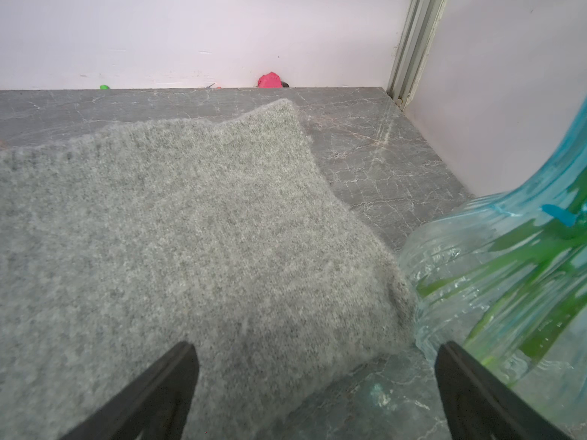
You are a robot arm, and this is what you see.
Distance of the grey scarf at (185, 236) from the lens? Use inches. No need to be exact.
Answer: That's 6 inches.
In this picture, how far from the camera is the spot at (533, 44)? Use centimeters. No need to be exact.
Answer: Somewhere near 25 centimeters.
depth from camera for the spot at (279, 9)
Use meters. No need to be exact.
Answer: 0.32 meters, roughly.
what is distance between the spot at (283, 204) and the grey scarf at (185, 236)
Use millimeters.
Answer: Close to 74 millimeters.
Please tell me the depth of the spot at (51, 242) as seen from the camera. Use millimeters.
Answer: That's 146 millimeters.
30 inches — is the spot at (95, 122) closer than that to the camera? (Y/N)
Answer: Y.
